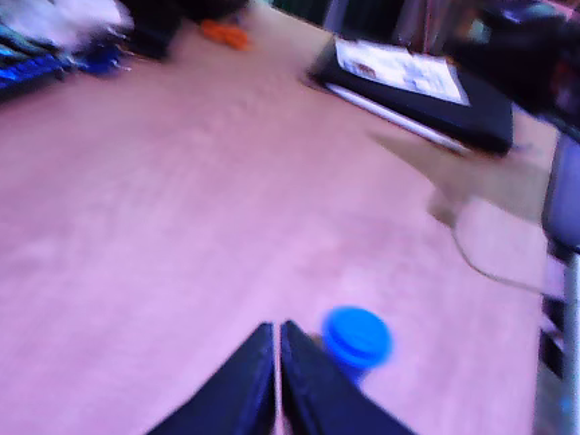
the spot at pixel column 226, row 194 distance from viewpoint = 43cm.
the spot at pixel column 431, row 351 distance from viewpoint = 37cm.
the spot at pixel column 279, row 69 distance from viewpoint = 63cm.
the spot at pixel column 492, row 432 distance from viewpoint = 34cm.
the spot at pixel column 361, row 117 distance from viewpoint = 59cm.
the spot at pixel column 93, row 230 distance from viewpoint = 36cm.
